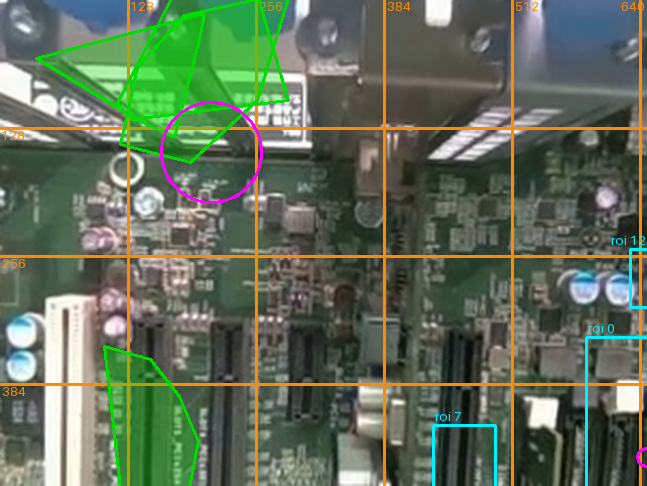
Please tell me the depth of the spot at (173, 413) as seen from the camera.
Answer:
22.4 cm
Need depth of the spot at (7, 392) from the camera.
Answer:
22.2 cm
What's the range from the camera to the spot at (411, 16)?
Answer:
11.7 cm
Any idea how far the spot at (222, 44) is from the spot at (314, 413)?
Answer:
12.8 cm
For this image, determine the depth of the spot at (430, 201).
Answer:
22.6 cm
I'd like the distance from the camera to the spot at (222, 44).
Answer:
11.7 cm
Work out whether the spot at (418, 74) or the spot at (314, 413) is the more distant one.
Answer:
the spot at (314, 413)
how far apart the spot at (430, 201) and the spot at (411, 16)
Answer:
11.1 cm
